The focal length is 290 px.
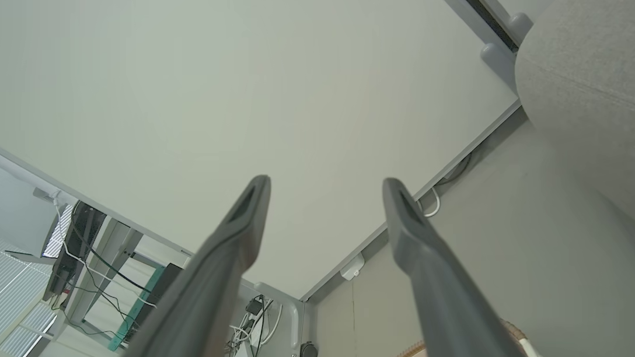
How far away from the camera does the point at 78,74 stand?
652 millimetres

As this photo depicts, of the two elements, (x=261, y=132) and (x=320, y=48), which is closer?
(x=320, y=48)

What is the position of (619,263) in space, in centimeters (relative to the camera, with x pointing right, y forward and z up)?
(46.5, 40.1, -13.3)

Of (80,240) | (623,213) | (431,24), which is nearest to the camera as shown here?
(623,213)

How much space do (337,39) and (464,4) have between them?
27.7 cm

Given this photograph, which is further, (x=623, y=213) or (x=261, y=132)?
(x=261, y=132)

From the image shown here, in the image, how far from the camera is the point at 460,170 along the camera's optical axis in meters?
0.81

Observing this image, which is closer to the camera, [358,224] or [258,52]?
[258,52]

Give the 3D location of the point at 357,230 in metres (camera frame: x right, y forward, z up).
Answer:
(0.120, 0.867, -0.159)

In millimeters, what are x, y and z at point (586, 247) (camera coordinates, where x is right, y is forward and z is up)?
(457, 452, -119)

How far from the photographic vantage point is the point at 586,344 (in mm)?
387

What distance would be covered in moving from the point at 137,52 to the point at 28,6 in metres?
0.24

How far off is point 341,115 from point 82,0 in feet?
1.97

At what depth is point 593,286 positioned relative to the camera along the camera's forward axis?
0.42m

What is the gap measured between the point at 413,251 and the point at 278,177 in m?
0.71

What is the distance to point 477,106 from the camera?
67.0 cm

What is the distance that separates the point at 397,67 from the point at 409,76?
0.119ft

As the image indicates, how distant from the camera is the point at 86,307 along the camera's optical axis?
1320 millimetres

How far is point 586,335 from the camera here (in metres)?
0.39

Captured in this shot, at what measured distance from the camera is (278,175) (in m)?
0.77

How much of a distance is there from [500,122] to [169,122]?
2.706 ft

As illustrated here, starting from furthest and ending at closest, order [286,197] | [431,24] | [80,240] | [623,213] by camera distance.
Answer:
[80,240] > [286,197] > [431,24] > [623,213]

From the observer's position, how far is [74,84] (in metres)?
0.67
